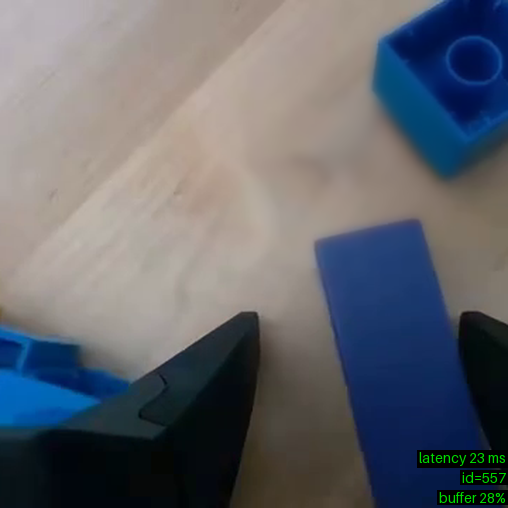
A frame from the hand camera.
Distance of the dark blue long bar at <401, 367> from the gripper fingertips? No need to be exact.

around 2 centimeters

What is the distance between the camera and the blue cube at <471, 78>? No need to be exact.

around 11 centimeters

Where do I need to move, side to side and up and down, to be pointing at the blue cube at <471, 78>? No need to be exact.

right 3 centimeters, up 6 centimeters

